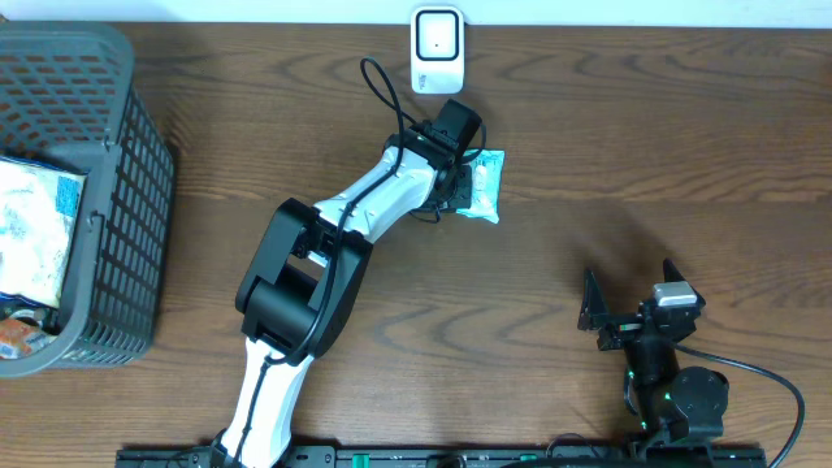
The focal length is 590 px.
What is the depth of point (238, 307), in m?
0.547
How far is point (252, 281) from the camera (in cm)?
53.6
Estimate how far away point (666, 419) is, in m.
0.633
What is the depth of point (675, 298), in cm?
75.8
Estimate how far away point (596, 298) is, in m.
0.718
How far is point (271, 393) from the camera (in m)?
0.591
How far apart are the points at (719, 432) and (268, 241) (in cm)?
47.1
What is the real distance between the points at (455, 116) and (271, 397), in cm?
39.8
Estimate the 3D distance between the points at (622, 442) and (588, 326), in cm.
15.6
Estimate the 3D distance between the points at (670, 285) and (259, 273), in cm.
51.9
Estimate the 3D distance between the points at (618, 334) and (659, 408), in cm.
9.4
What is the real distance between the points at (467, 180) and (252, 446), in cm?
45.3
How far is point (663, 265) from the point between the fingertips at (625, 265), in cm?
4.8
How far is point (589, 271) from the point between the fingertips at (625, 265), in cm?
5.2
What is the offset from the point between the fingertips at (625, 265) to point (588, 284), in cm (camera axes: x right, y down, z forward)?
-5.0, 2.3, -0.5
